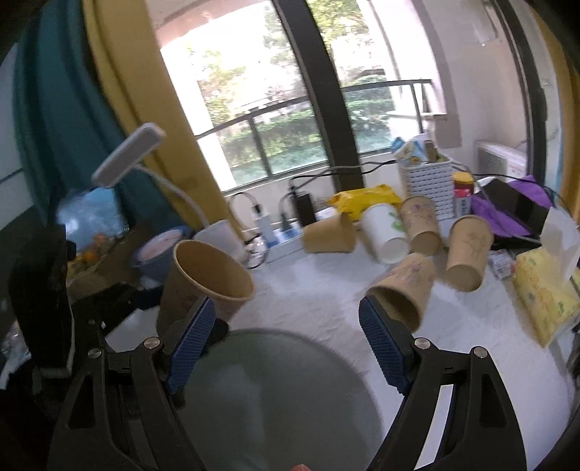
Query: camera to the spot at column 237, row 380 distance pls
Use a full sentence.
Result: The spot at column 237, row 380 is at a depth of 8.9 inches.
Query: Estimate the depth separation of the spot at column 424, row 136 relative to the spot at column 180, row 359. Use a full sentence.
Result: The depth gap between the spot at column 180, row 359 and the farther spot at column 424, row 136 is 10.2 inches.
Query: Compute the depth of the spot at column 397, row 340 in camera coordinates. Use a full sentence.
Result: The depth at the spot at column 397, row 340 is 3.0 inches.
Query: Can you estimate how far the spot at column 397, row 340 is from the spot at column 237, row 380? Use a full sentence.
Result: Taking depth into account, the spot at column 237, row 380 and the spot at column 397, row 340 are 8.9 inches apart.
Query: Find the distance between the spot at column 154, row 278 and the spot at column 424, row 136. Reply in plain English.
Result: Straight-line distance, the spot at column 154, row 278 to the spot at column 424, row 136: 24.6 inches.
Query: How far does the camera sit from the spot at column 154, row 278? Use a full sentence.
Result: The image puts the spot at column 154, row 278 at a depth of 16.9 inches.
